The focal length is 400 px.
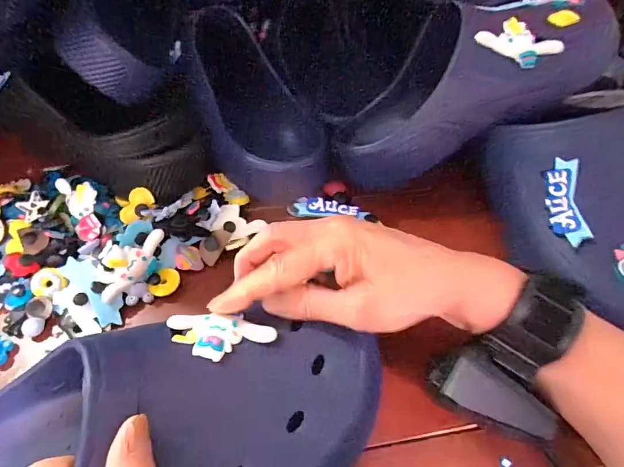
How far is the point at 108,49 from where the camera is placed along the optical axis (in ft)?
1.078

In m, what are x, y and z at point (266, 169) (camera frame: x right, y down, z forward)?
(-0.043, -0.061, 0.380)

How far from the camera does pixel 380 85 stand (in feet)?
1.222

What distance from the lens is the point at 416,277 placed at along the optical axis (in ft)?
0.709

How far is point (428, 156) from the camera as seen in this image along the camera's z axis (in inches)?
13.84

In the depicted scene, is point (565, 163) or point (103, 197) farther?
point (103, 197)

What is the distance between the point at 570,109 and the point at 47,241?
434 mm

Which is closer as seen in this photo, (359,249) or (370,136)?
(359,249)

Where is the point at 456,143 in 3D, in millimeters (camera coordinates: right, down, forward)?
(123, -77, 342)

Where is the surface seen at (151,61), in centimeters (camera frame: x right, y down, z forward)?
(-14.0, -15.1, 35.0)

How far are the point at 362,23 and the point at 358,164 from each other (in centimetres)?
13.5

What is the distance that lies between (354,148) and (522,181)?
0.144 m

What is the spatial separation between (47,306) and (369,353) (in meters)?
0.244

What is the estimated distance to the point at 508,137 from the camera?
1.042ft

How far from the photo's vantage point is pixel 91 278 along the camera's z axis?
11.96 inches

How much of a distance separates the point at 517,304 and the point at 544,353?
0.099 ft

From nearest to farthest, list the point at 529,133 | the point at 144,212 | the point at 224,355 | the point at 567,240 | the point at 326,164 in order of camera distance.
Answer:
the point at 224,355
the point at 567,240
the point at 529,133
the point at 144,212
the point at 326,164

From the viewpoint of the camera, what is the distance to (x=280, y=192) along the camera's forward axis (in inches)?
15.00

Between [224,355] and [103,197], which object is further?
[103,197]

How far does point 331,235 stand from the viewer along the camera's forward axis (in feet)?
0.719

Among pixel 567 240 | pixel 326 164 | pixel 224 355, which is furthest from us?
pixel 326 164

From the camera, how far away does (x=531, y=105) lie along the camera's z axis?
0.314 meters

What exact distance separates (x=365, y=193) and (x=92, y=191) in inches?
9.44
